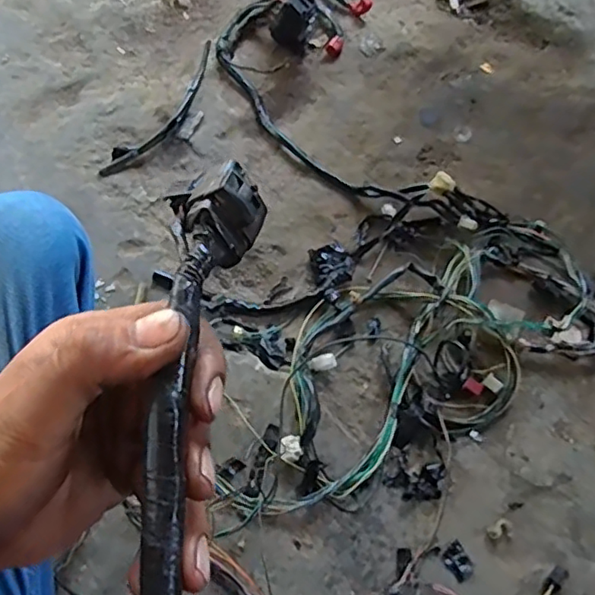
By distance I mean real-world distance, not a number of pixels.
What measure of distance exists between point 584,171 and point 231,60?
54.3cm

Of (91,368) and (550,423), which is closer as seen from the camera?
(91,368)

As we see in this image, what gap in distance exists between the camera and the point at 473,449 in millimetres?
747

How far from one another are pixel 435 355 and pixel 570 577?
0.920 feet

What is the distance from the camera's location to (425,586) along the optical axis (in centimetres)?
67.8

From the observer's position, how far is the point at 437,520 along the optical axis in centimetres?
70.7

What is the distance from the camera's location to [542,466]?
745 millimetres

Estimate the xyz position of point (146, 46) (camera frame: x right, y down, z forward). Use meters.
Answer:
(-0.244, -0.400, 0.933)

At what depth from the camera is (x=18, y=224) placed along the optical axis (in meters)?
0.378

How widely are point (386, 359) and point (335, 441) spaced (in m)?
0.126

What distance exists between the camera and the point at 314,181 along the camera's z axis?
2.822ft

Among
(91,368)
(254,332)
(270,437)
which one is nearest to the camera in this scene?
(91,368)

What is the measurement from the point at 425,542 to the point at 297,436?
184 mm

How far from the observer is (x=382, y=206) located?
0.859 m

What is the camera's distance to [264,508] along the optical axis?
685mm

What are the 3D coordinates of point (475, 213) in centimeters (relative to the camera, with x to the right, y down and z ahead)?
(23.6, -11.3, 84.7)

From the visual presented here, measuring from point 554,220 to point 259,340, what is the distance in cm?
44.7

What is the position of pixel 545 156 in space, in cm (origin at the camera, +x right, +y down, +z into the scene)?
(35.4, -20.3, 91.9)

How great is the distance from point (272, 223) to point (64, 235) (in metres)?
0.459

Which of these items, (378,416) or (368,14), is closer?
(378,416)

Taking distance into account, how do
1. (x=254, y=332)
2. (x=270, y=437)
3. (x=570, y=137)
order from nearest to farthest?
(x=270, y=437)
(x=254, y=332)
(x=570, y=137)

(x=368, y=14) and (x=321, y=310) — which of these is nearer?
(x=321, y=310)

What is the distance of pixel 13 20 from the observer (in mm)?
906
